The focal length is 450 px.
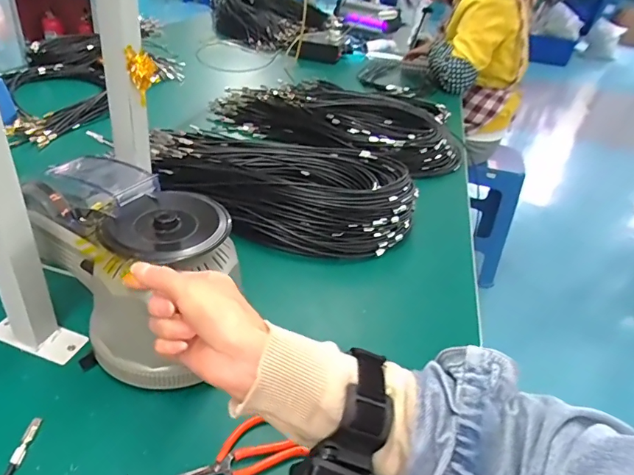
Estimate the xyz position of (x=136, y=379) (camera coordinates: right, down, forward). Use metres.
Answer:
(-0.170, 0.133, 0.405)

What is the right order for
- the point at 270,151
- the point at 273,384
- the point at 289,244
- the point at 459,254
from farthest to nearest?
the point at 459,254 > the point at 270,151 > the point at 289,244 > the point at 273,384

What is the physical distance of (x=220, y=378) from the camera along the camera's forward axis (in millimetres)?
297

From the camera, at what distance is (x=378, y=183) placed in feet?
2.42

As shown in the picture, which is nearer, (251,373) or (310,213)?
(251,373)

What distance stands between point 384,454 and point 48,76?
4.115ft

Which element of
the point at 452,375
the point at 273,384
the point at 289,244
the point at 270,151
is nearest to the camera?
the point at 273,384

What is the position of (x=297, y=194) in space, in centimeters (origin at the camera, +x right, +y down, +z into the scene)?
(-2.9, -6.1, 62.8)

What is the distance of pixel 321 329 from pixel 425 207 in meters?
0.57

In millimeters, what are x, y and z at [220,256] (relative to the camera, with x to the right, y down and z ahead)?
(-91, 18, 413)

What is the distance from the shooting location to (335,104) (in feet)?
3.63

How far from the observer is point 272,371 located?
0.29 m

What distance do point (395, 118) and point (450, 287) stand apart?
20.55 inches

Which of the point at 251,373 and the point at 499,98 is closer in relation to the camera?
the point at 251,373

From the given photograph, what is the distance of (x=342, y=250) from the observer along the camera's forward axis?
0.63 metres

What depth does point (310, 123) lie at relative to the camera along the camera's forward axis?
0.94 metres

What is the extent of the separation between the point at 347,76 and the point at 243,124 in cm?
61.9

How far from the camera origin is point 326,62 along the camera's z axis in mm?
1576

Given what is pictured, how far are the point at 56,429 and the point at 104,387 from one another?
0.169 ft

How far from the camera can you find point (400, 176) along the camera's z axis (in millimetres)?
729

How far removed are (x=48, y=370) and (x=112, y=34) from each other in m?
0.34

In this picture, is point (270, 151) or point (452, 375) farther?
point (270, 151)

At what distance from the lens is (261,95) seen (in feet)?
3.77
